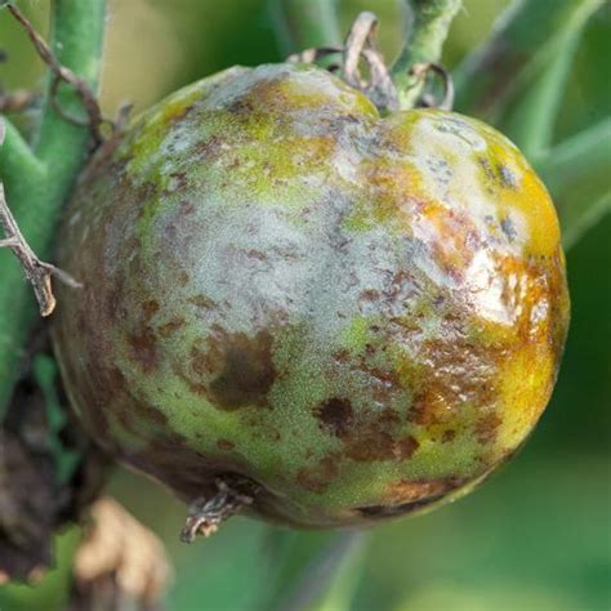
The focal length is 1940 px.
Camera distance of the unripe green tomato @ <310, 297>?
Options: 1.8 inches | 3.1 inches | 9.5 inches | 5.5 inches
9.5 inches
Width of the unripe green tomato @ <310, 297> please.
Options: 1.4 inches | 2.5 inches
2.5 inches
